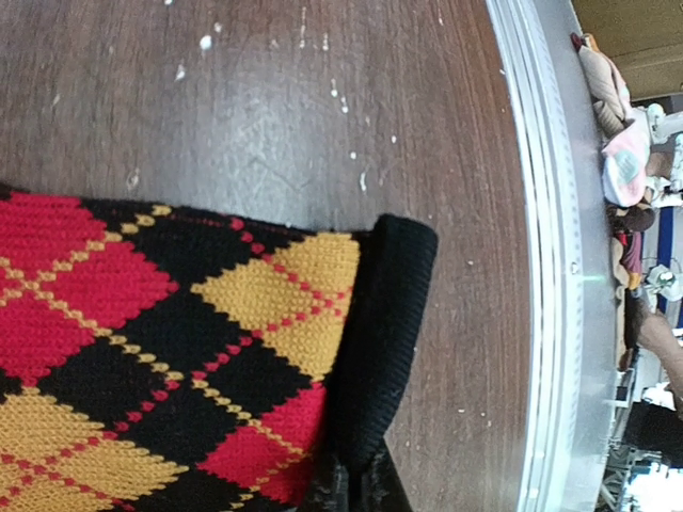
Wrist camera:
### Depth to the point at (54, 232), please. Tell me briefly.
Roughly 5.1 centimetres from the viewpoint.

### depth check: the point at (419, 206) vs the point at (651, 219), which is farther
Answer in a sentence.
The point at (651, 219) is deeper.

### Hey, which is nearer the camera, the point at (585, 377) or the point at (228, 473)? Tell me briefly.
The point at (228, 473).

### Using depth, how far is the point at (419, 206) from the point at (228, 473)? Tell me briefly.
~10.3 centimetres

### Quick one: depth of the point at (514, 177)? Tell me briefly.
Looks like 18.7 centimetres.

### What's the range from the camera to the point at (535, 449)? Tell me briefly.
Maybe 21.5 centimetres.

